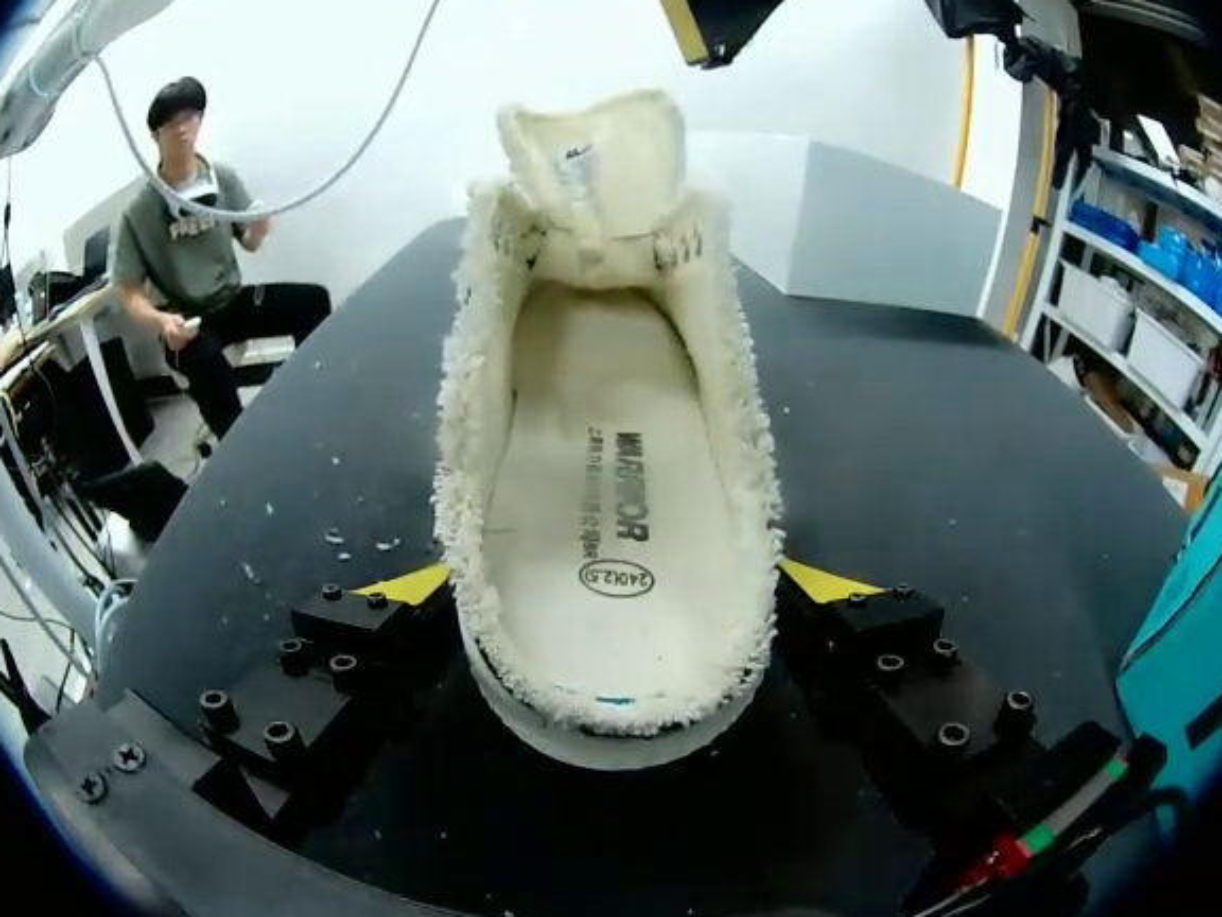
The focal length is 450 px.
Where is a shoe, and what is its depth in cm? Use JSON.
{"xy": [607, 489], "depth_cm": 12.6}
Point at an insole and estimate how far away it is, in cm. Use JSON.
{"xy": [612, 565], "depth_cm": 10.2}
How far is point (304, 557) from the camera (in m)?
0.118
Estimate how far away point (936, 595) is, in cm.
12.0
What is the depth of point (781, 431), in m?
0.199
